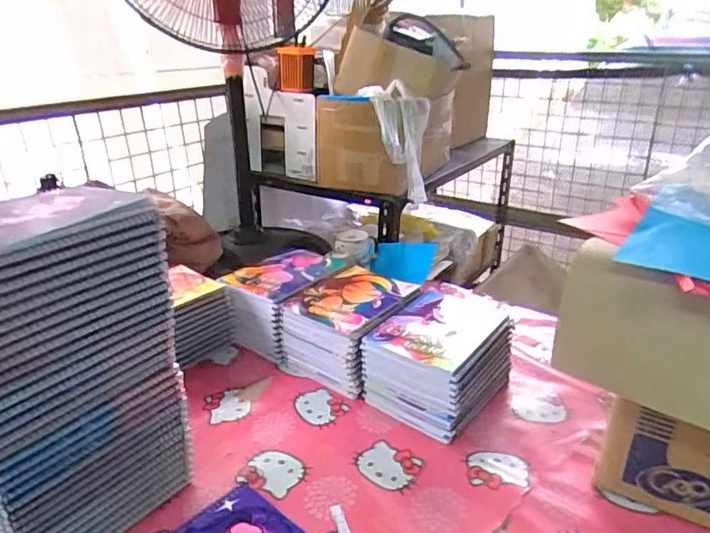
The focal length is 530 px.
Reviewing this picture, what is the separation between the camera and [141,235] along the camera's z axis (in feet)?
1.78

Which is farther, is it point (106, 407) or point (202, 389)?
point (202, 389)

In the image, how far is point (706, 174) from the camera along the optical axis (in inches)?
28.49

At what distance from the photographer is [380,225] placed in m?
1.33

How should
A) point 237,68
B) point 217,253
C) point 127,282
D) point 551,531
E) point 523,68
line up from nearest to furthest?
point 127,282 < point 551,531 < point 237,68 < point 217,253 < point 523,68

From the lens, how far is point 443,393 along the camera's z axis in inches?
28.50

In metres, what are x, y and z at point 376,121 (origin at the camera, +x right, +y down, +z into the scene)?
(0.047, -0.313, 1.157)

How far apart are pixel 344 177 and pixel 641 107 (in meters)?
0.96

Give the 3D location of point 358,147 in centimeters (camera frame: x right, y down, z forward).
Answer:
(0.7, -27.5, 123.5)

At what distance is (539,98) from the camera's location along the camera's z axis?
190.2 centimetres

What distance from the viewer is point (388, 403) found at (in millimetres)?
795

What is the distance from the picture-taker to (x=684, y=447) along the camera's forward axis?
58.1 cm

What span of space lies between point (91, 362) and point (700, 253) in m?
0.62

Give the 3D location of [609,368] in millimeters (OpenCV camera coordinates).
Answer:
(272, 110, 572)

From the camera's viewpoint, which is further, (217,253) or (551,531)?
(217,253)

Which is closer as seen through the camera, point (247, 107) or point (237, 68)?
point (237, 68)

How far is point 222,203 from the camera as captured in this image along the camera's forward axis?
1.61 meters

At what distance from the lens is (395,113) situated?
1.19 metres

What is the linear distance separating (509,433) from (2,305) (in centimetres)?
62.9

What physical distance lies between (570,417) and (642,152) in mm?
1207

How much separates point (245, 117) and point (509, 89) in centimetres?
97.7

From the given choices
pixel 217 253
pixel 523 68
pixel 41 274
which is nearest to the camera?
pixel 41 274

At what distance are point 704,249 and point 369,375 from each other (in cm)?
46.1
